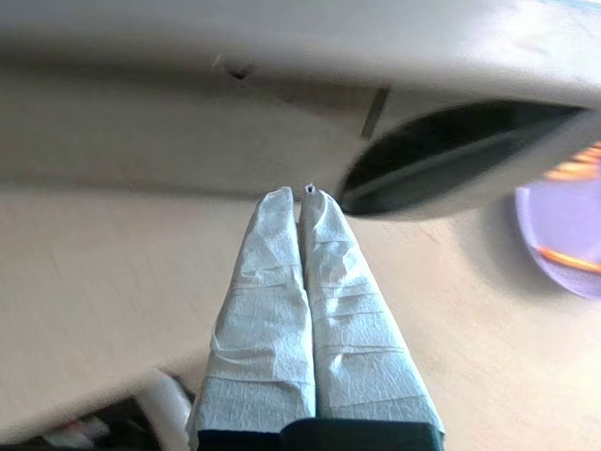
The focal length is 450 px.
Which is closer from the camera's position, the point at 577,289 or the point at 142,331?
the point at 142,331

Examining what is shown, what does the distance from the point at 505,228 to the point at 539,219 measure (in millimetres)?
49

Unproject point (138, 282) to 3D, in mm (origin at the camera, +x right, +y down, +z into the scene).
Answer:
(-138, 49, 366)

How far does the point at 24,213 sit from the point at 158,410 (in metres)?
0.20

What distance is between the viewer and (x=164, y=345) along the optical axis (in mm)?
368

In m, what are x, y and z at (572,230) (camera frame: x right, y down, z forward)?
(0.296, 0.005, 0.523)

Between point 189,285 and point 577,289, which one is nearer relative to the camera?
point 189,285

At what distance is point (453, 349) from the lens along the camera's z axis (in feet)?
1.50

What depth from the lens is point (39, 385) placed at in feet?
1.10

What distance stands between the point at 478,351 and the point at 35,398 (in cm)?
40.9

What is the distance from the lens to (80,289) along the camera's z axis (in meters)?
0.35

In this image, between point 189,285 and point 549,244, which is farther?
point 549,244

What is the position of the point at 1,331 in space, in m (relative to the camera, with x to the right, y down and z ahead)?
(-0.238, 0.085, 0.330)

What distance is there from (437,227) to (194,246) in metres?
0.24

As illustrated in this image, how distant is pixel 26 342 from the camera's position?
1.099 feet

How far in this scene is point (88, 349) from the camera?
1.144 ft

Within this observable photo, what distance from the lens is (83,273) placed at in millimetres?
353

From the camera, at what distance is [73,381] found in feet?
1.12

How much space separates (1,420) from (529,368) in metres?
0.49

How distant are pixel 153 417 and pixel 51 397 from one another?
84mm

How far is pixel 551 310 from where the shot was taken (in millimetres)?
499
